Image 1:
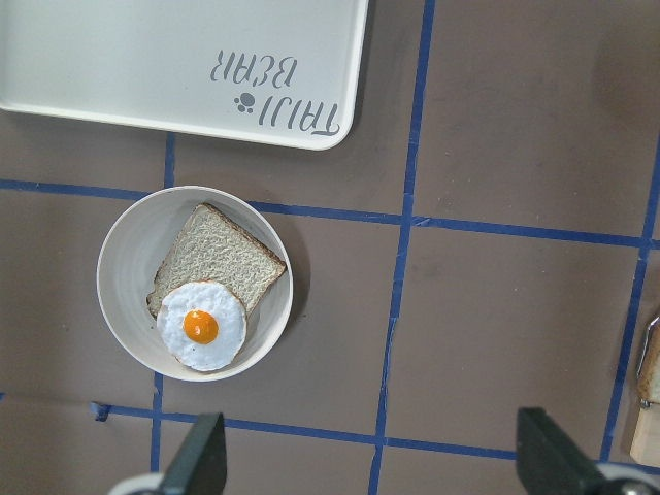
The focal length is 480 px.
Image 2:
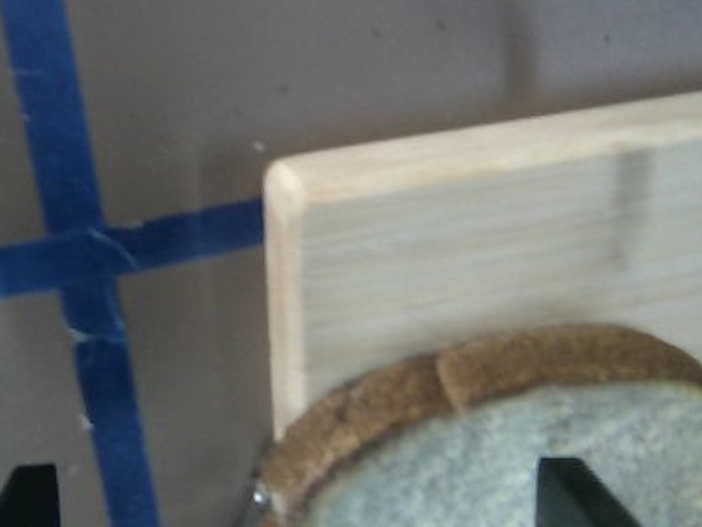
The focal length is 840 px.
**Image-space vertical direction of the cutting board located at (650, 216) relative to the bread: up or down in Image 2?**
up

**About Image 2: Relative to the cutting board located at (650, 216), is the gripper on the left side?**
yes

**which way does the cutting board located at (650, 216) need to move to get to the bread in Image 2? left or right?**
left

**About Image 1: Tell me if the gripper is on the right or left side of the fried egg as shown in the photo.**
right

